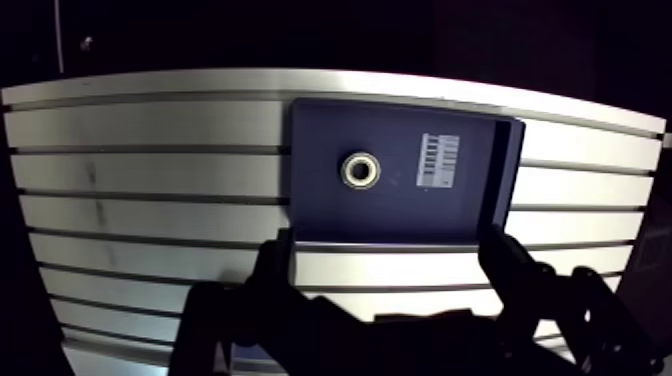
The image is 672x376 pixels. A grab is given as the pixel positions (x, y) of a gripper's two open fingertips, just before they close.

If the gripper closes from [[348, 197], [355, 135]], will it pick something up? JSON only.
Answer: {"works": true}

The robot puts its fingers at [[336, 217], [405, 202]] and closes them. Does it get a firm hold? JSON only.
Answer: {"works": false, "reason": "misses"}

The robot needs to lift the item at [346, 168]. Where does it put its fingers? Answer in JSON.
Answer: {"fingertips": [[331, 180], [387, 156]]}

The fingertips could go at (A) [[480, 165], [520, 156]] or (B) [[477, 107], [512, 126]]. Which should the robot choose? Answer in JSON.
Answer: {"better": "A", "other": "finger_hits_object"}

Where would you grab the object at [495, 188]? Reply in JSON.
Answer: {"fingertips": [[475, 159], [527, 151]]}

